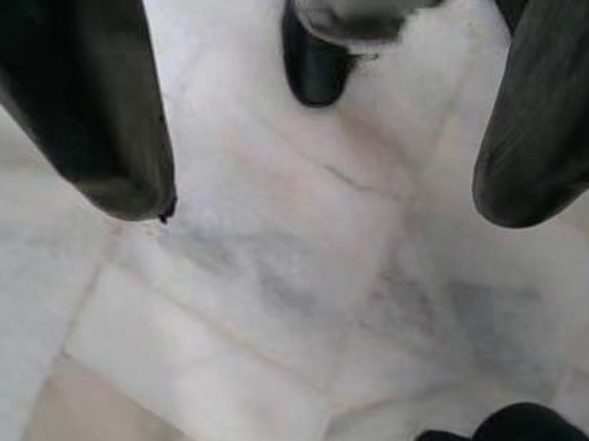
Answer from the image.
Euclidean the spot at (58, 413)–the spot at (288, 338) (centimeters)	27
the spot at (326, 191) z distance from camera (centimeters)	63
the spot at (288, 338) distance from viewpoint (centimeters)	64
the spot at (234, 192) z-depth (centimeters)	62
